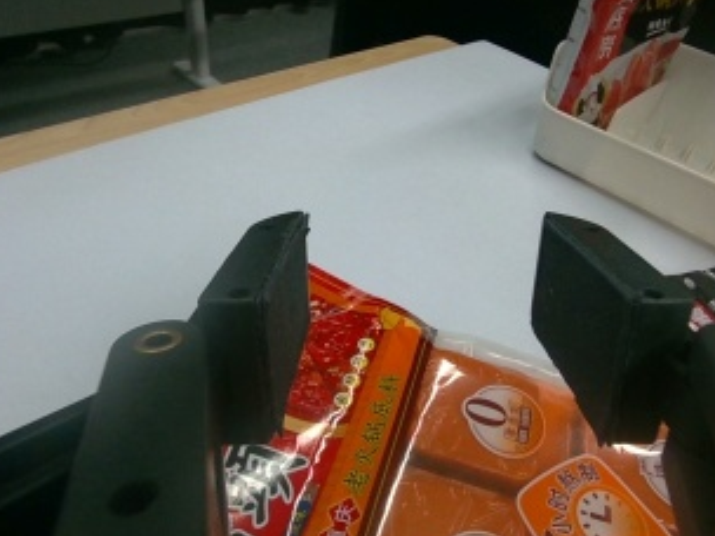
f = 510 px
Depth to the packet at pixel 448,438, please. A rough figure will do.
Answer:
approximately 215 mm
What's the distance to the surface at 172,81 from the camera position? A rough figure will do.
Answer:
approximately 1857 mm
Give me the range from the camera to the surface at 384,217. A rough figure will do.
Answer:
approximately 356 mm
